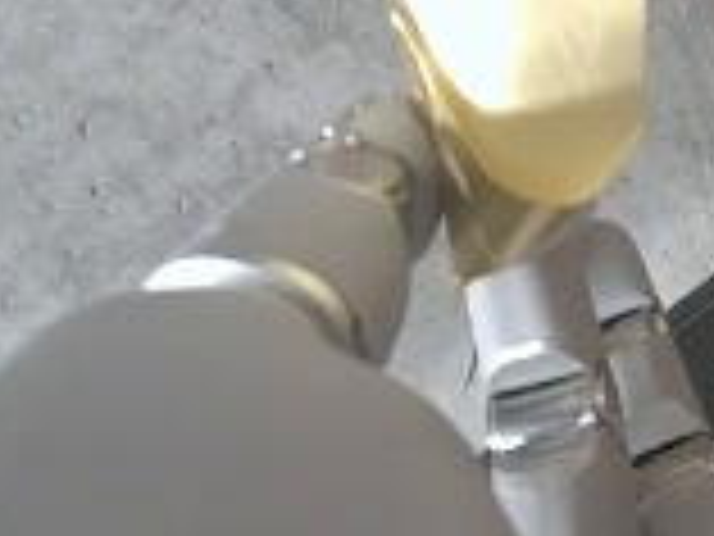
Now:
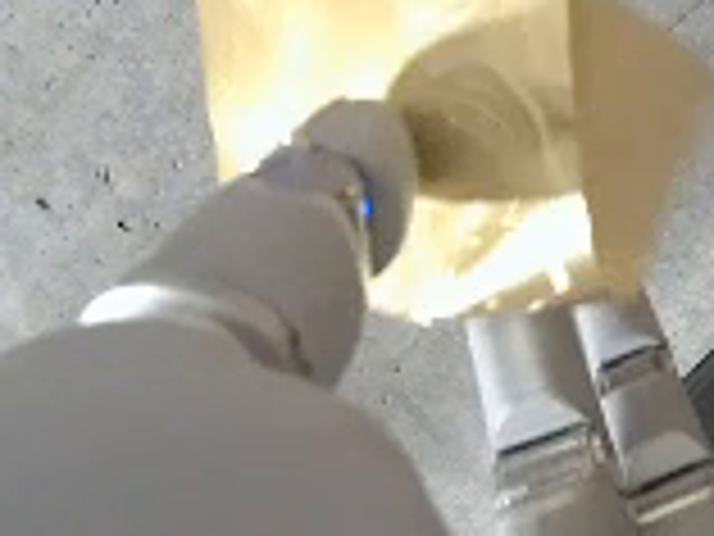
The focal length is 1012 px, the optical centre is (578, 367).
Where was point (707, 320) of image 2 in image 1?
hidden
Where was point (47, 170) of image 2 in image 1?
out of view
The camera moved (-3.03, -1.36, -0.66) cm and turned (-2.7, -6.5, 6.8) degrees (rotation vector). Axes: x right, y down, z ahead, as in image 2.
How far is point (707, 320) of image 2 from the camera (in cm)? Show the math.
Match in image 1: hidden, so can't triangulate
Depth by eye ≈ 92.7 cm
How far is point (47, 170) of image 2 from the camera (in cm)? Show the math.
Match in image 1: out of view, so can't triangulate
Depth by eye ≈ 74.9 cm
